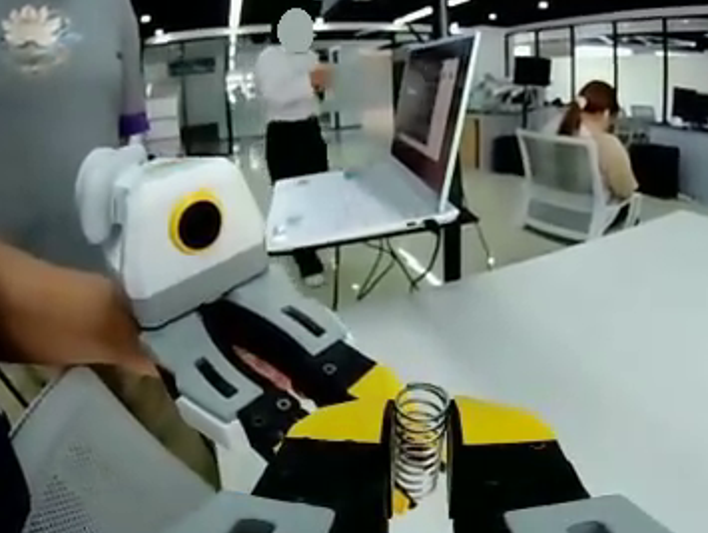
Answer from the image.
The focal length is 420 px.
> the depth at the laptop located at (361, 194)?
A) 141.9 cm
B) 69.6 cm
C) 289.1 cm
B)
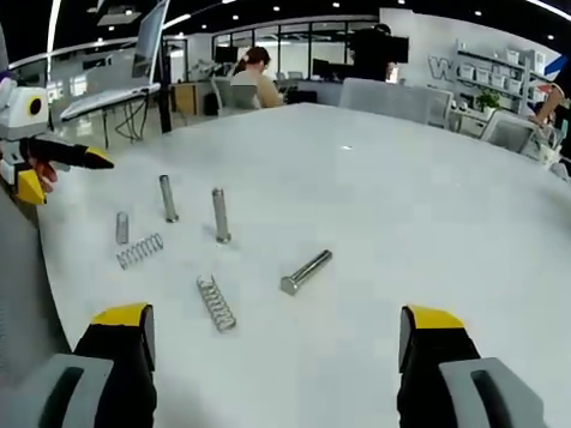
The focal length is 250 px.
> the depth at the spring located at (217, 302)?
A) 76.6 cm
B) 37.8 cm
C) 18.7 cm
C)
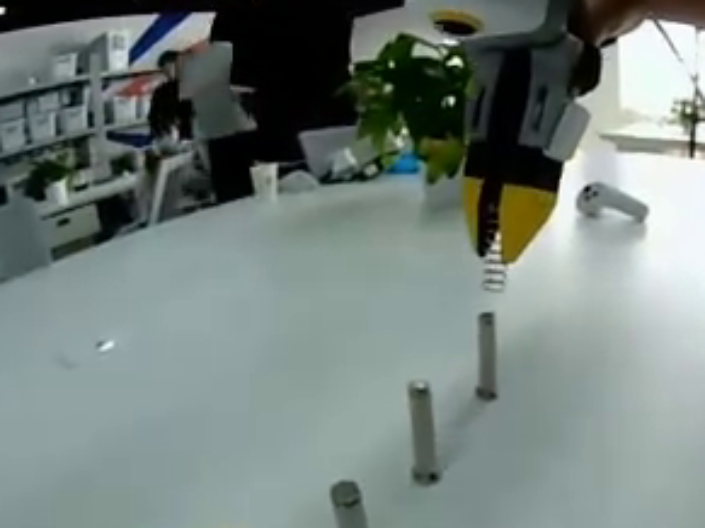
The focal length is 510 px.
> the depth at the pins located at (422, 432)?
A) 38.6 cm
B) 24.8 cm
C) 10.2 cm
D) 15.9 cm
B)
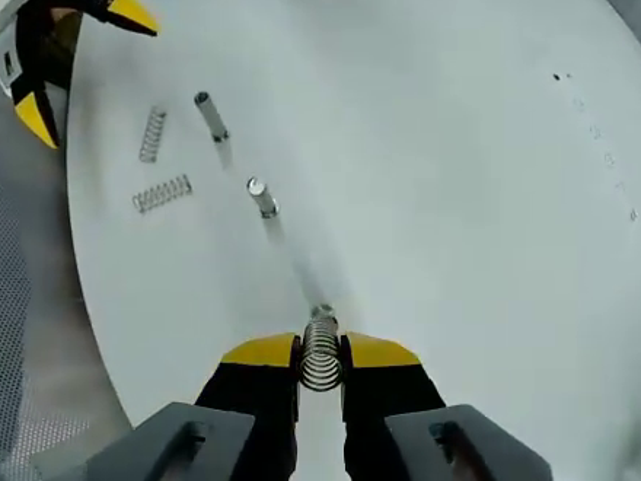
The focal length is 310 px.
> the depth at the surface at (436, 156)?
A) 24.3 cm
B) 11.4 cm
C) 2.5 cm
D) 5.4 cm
A)
